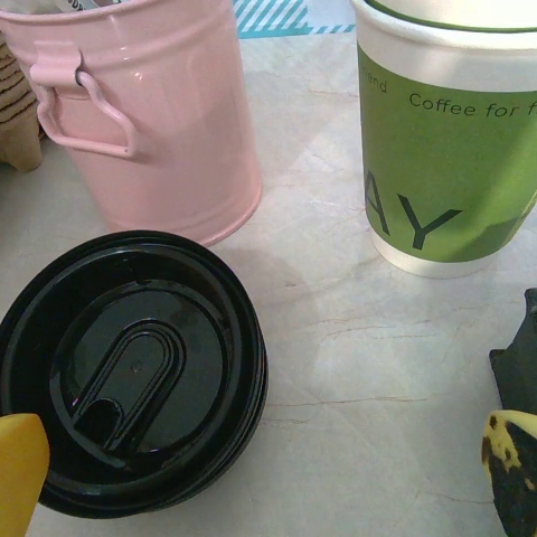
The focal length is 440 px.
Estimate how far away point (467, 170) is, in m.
0.14
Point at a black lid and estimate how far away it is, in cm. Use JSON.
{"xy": [131, 346], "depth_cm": 15.8}
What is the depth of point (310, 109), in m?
0.29
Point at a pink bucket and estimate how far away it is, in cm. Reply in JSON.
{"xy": [135, 78], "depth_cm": 15.3}
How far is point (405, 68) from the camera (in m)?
0.13
